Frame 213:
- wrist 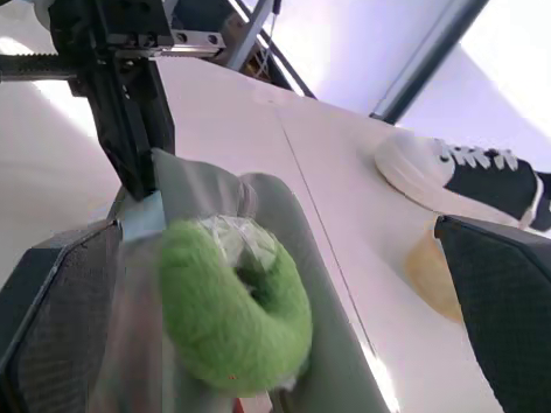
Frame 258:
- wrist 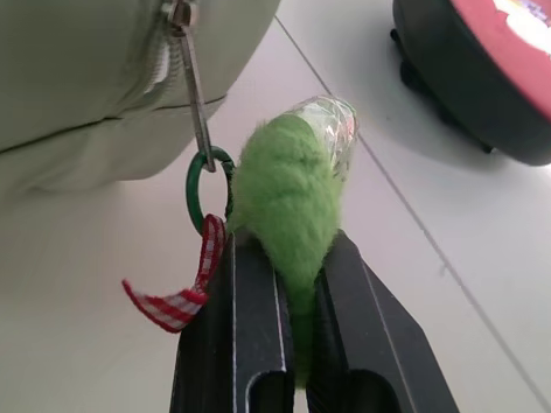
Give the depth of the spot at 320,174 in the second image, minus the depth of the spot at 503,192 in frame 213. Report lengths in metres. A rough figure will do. -0.58 meters.
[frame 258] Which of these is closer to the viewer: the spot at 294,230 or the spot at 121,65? The spot at 294,230.
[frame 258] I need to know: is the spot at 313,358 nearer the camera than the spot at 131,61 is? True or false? True.
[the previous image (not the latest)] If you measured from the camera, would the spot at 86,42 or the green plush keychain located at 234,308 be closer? The green plush keychain located at 234,308.
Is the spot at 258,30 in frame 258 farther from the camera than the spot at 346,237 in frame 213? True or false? False.
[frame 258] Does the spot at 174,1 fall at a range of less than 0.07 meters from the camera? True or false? False.
